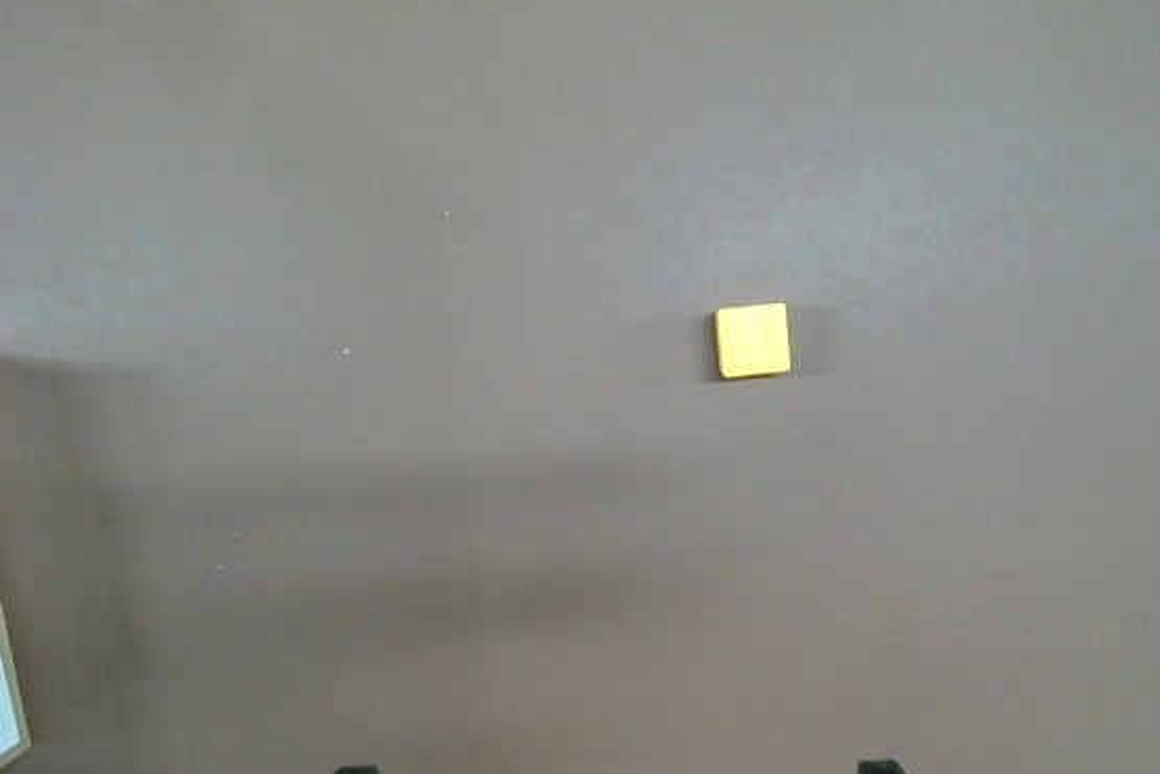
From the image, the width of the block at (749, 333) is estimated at 5.1 cm.
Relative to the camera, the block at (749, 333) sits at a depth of 60.0 cm.
